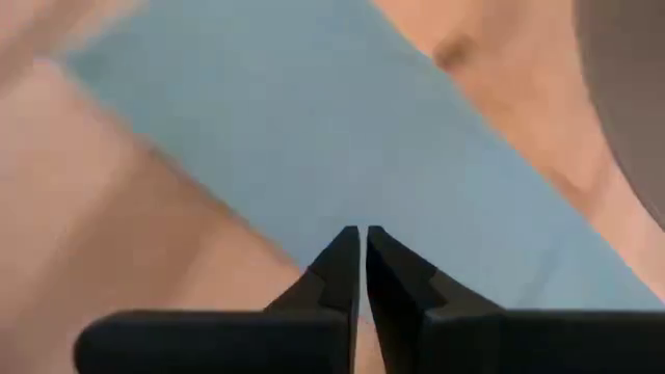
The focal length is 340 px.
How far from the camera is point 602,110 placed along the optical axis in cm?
21.7

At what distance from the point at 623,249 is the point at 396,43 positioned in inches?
7.80

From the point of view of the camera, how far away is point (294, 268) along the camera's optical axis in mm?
150

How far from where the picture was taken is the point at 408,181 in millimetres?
171

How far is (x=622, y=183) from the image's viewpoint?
0.219 meters

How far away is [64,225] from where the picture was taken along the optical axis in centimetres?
12.4

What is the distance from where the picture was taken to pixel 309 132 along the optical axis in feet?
0.511

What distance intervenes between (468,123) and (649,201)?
0.152 metres

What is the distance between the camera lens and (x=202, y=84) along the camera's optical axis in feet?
0.466

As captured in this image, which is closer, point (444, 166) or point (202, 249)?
point (202, 249)

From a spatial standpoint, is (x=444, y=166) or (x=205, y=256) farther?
(x=444, y=166)

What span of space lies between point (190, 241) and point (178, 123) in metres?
0.049

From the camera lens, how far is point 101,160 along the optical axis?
129mm

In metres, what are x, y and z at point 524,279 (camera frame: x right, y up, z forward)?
(0.109, -0.052, 0.189)

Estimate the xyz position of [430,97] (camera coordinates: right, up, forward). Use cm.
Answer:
(5.3, 4.8, 17.8)

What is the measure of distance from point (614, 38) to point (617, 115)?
5.3cm

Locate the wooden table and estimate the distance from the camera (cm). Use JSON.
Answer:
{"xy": [124, 259], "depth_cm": 12.9}

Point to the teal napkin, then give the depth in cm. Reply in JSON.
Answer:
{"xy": [343, 156], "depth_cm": 16.1}

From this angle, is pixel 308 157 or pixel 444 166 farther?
pixel 444 166
